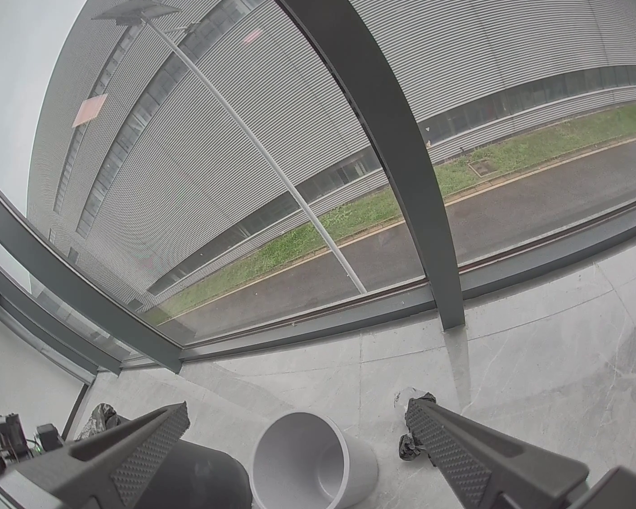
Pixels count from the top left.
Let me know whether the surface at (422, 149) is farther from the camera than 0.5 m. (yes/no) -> No
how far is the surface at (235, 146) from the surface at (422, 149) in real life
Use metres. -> Looks like 0.378 m.
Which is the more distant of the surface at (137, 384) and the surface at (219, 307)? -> The surface at (137, 384) is deeper.
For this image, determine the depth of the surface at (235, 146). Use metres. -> That's 0.484 m.
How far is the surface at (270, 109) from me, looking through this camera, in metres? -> It's 0.434 m away.
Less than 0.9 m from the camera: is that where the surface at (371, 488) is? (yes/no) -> Yes
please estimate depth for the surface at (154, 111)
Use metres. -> Estimated at 0.425 m.
